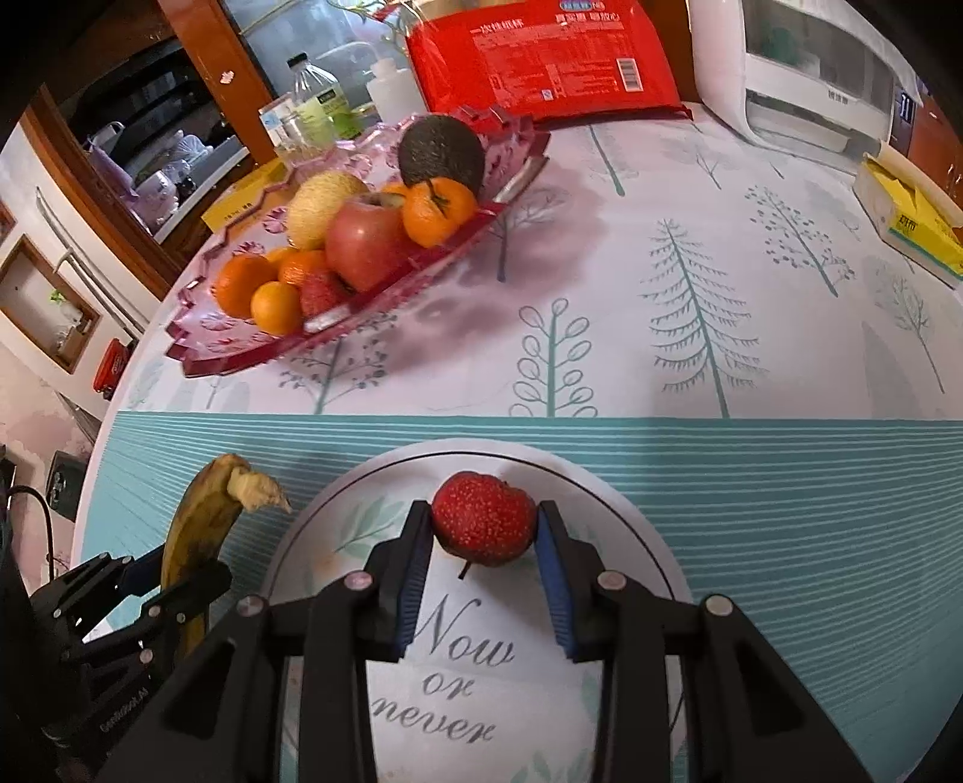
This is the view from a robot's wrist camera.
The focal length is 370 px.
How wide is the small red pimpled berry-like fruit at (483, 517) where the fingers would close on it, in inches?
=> Around 1.3 inches across.
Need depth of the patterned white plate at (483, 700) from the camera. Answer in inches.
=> Depth: 4.4 inches.
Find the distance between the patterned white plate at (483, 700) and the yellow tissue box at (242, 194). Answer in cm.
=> I get 64.7 centimetres.
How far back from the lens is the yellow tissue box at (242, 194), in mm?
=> The camera is 398 millimetres from the yellow tissue box at (242, 194).
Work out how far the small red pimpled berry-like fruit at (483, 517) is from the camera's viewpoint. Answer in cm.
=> That's 10.5 centimetres.
